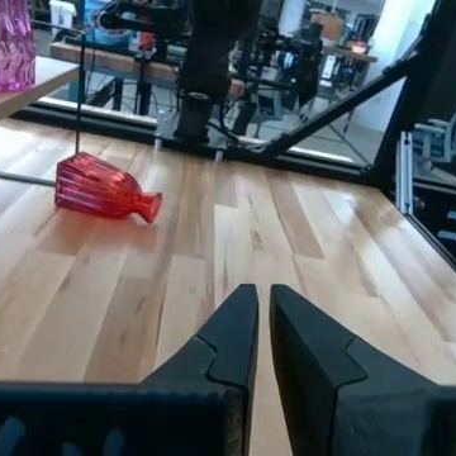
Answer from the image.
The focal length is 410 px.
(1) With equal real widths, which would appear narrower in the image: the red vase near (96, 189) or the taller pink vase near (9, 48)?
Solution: The red vase
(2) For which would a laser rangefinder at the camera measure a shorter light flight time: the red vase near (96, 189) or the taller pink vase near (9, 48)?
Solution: The taller pink vase
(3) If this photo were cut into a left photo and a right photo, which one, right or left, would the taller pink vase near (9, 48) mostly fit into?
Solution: Left
